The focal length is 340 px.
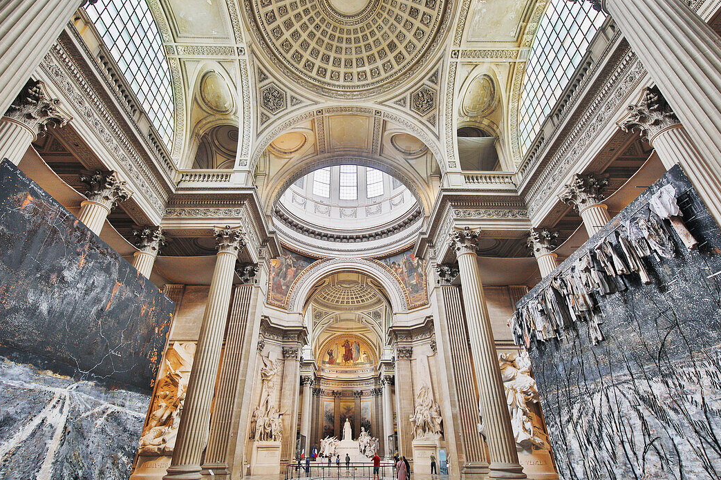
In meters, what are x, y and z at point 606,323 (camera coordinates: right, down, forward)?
(4.10, 1.40, 5.77)

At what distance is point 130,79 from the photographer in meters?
9.98

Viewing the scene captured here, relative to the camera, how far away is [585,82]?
26.6 feet

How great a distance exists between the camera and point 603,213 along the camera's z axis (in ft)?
27.7

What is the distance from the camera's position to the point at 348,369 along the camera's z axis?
39289 mm

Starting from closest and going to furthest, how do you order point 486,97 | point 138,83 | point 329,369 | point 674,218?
point 674,218 → point 138,83 → point 486,97 → point 329,369

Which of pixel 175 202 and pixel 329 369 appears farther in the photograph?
pixel 329 369

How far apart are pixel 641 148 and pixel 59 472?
13.4 m

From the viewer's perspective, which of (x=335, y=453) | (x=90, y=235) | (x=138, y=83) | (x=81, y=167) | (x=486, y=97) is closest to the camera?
(x=90, y=235)

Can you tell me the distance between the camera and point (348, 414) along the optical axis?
36875mm

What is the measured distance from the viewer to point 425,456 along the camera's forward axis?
19.2 m

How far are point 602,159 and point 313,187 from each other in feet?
75.7

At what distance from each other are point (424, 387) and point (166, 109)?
1944cm

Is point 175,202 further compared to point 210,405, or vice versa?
point 175,202

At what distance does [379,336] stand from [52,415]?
31553mm

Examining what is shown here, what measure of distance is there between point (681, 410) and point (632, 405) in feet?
2.49

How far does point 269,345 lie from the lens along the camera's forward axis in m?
21.7

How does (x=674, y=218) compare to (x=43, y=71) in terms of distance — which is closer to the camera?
(x=674, y=218)

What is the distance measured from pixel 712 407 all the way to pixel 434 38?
1297cm

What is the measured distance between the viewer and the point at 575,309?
6.34 meters

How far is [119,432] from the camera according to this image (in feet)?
22.5

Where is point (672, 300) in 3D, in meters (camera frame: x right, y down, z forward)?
(4.20, 0.81, 4.68)

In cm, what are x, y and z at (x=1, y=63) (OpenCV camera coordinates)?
(-433, -213, 402)
